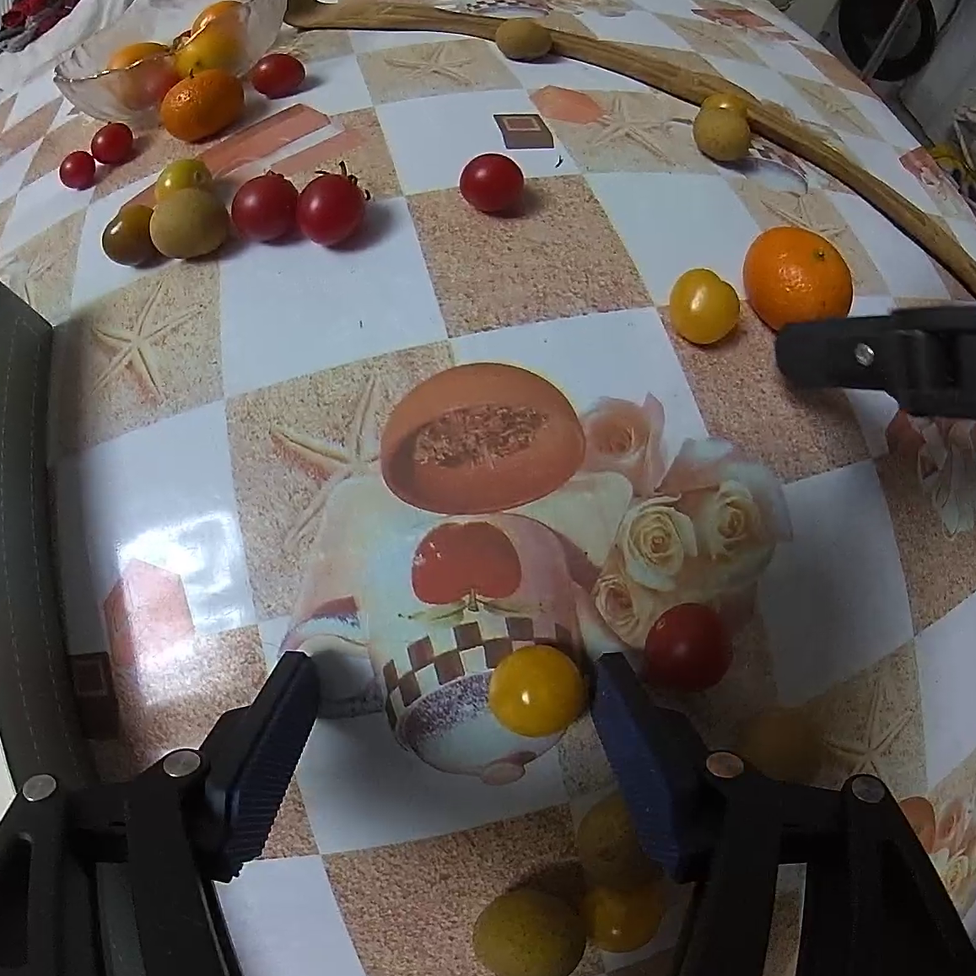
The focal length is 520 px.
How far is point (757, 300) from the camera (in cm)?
13.4
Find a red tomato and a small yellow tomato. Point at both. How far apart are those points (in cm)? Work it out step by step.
Red tomato: pixel (689, 651), depth ~ 10.8 cm
Small yellow tomato: pixel (539, 693), depth ~ 10.9 cm
Offset in the image plane ~ 3.6 cm
Depth offset = 10.9 - 10.8 = 0.1 cm
Total distance = sqrt(offset in the image plane**2 + depth offset**2) = sqrt(3.6**2 + 0.1**2) = 3.6 cm
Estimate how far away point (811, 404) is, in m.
0.138
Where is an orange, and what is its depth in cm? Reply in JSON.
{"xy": [796, 278], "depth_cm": 11.8}
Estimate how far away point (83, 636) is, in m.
0.124
